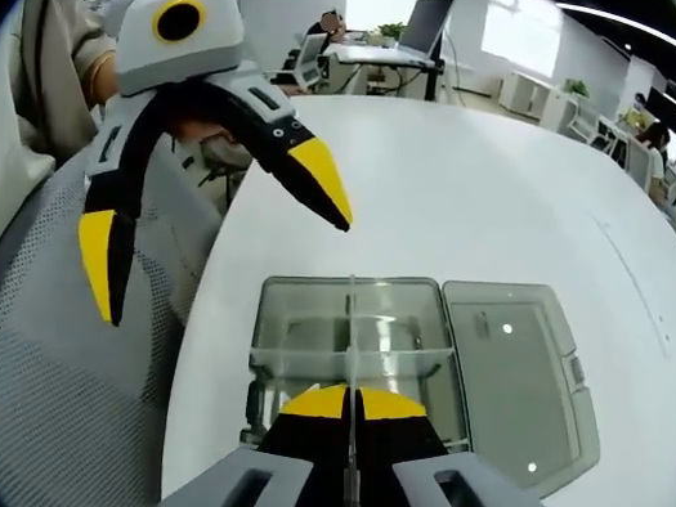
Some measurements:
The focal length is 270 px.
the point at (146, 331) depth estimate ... 19.7 centimeters
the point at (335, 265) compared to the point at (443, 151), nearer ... the point at (335, 265)
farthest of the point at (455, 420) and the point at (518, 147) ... the point at (518, 147)
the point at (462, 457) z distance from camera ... 4.9 centimeters
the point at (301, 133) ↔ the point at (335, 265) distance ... 13.5 centimeters
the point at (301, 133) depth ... 13.1 centimeters
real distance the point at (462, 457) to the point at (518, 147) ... 62.3 centimeters
